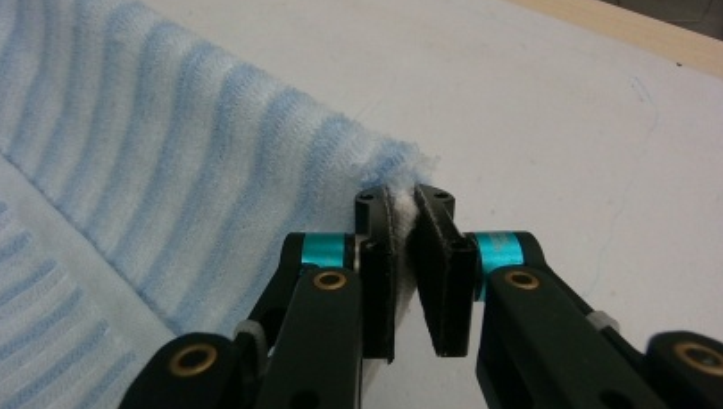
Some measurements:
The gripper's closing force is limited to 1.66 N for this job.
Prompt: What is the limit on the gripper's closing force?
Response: 1.66 N

Prompt: Find the distance between the towel at column 204, row 159 and the camera. Use m.
Response: 0.143

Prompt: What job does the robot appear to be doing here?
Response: Gripping or folding a cloth

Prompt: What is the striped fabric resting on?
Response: The striped fabric is on a white tabletop.

Prompt: From the towel at column 204, row 159, how far is the point at column 666, row 217 in m?
Response: 0.201

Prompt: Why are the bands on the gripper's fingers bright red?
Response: The bands on the gripper's fingers are teal, not red.

